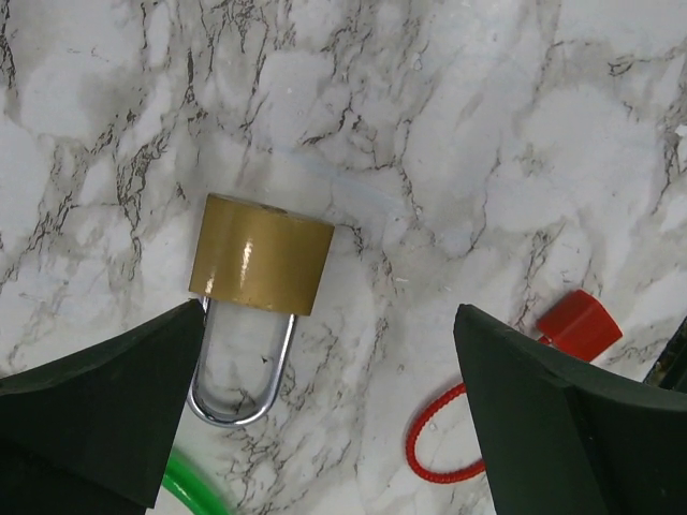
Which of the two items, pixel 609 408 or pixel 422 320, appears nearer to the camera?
pixel 609 408

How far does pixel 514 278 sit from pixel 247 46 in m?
0.172

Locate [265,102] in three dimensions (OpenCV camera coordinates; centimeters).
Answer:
(-3.5, -7.0, 18.3)

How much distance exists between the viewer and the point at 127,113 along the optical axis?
6.93 inches

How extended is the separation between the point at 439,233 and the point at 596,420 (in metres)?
0.150

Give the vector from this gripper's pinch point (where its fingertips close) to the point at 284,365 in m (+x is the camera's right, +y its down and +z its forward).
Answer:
(-0.025, 0.034, 0.066)

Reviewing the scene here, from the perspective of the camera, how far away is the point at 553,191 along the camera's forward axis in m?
0.214

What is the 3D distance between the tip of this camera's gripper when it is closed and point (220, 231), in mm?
63

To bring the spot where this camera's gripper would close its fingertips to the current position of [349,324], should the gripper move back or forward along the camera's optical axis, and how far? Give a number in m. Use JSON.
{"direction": "forward", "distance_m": 0.068}

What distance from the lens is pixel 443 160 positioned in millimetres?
202

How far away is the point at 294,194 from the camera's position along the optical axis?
19.5cm

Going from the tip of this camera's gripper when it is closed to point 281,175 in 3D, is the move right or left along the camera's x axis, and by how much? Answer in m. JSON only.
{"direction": "left", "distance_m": 0.023}

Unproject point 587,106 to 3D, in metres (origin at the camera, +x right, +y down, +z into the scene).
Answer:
(0.119, -0.077, 0.205)

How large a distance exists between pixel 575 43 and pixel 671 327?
0.175 meters

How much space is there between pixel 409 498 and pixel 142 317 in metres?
0.188

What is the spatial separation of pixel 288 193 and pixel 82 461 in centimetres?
13.6

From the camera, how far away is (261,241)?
0.179 m

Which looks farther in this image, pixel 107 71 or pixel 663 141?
pixel 663 141

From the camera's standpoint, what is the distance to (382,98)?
19.0cm

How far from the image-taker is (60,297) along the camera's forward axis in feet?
0.630

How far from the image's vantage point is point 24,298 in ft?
0.623

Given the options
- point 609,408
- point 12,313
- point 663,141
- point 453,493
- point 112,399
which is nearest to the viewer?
point 609,408

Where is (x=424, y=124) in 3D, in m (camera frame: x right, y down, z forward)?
(0.036, -0.064, 0.196)

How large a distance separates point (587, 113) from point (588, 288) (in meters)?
0.094

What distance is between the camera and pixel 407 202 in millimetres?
205

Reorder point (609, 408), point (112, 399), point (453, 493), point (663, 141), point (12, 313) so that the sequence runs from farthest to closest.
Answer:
1. point (453, 493)
2. point (663, 141)
3. point (12, 313)
4. point (112, 399)
5. point (609, 408)

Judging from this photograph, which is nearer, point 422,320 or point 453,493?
point 422,320
